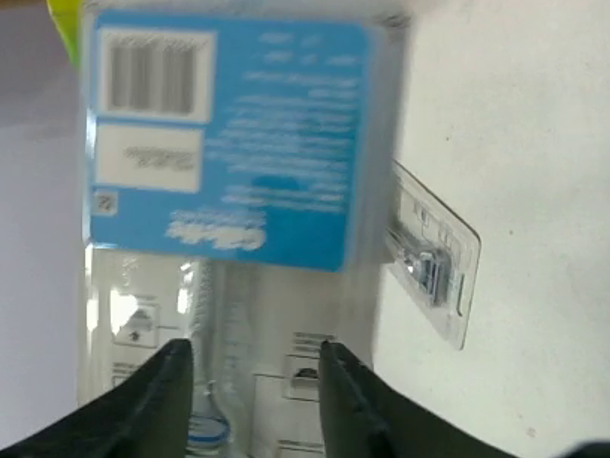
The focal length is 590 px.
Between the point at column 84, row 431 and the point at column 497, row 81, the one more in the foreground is the point at column 84, row 431.
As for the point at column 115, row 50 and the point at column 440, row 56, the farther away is the point at column 440, row 56.
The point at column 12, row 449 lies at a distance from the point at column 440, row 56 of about 395 millimetres.
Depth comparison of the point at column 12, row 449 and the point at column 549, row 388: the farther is the point at column 549, row 388.
